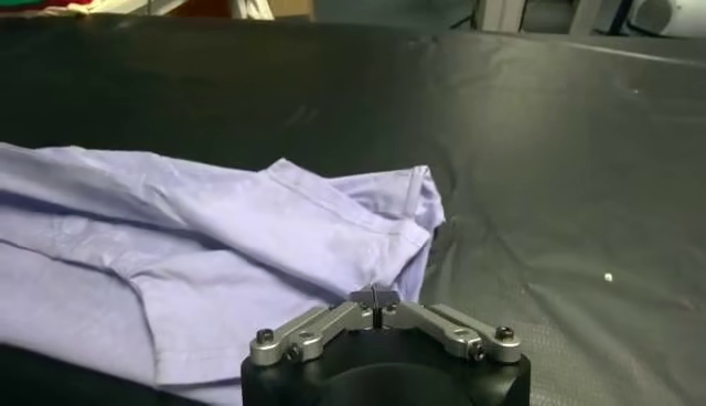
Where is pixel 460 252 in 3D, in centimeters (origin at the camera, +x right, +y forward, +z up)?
(8.2, 28.0, -3.3)

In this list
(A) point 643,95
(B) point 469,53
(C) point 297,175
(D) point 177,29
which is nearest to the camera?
(C) point 297,175

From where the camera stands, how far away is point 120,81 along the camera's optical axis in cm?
52.0

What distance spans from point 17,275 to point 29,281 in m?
0.01

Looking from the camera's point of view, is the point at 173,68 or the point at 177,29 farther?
the point at 177,29

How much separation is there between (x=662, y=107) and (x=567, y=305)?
293mm

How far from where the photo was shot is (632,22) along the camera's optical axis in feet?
7.24

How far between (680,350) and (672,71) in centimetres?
37.7

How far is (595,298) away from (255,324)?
235 mm

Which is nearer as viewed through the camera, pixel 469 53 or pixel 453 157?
pixel 453 157

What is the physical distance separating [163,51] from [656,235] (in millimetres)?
677

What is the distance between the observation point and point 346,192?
0.998 feet

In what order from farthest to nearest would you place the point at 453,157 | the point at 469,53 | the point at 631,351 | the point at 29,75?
the point at 29,75, the point at 469,53, the point at 453,157, the point at 631,351

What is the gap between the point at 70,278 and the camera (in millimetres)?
275

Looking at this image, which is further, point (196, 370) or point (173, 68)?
point (173, 68)

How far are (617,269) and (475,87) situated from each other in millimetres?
265

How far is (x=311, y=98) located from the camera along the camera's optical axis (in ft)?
1.47

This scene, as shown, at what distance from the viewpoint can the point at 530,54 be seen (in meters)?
0.48

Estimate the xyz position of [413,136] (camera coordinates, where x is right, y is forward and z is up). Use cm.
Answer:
(6.2, 38.3, 7.7)

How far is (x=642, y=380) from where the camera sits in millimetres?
211

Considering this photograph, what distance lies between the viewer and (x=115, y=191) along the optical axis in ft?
0.97

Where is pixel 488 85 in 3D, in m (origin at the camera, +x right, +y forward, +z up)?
(0.163, 0.441, 0.151)

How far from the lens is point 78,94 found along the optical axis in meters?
0.50
